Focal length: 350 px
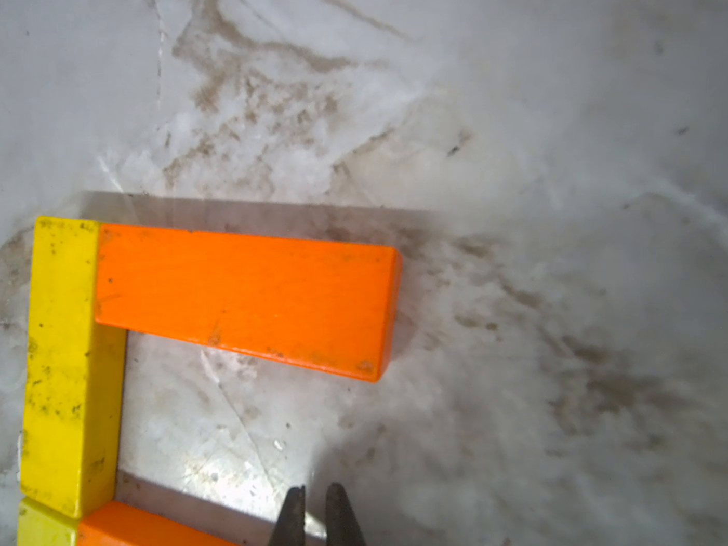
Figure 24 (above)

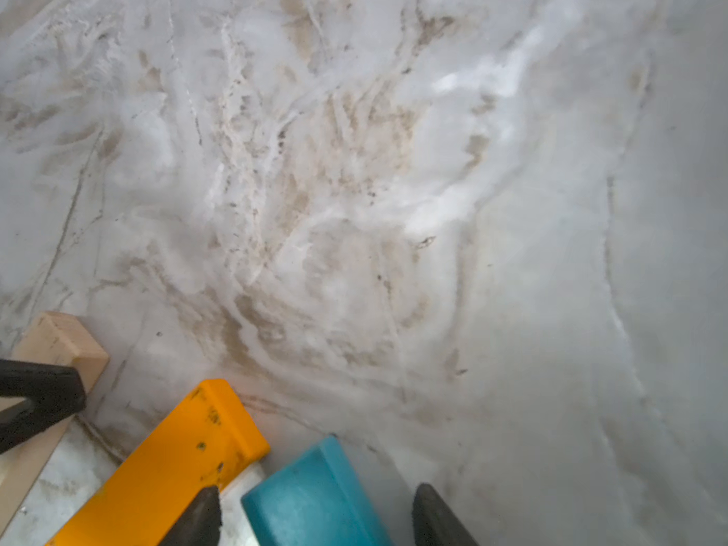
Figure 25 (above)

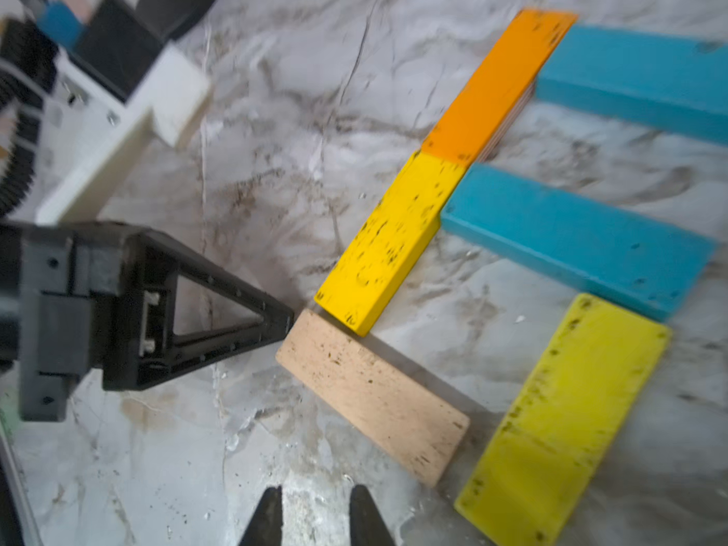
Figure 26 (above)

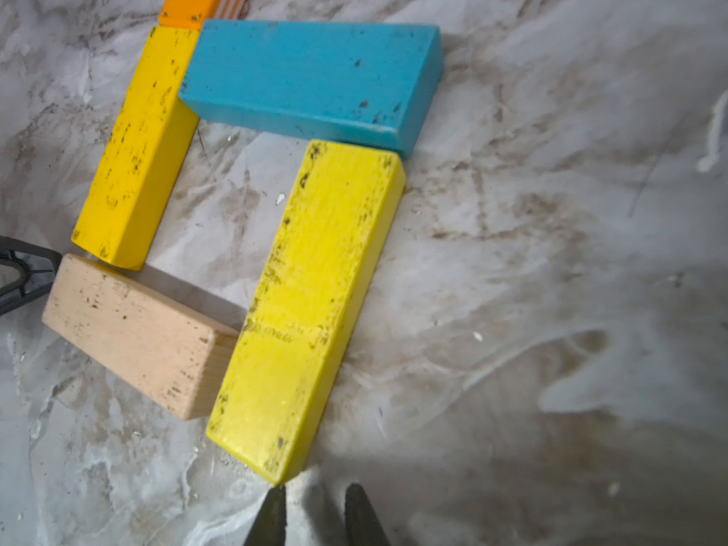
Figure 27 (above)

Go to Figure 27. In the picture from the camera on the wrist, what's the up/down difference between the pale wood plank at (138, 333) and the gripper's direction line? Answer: 26 millimetres up.
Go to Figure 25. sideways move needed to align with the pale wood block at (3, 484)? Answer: 116 millimetres left.
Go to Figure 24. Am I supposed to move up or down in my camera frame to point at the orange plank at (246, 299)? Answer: Up.
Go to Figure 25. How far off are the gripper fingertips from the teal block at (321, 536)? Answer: 7 millimetres.
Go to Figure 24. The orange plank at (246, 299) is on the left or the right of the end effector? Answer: Left.
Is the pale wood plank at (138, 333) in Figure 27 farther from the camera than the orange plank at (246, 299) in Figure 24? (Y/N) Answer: Y.
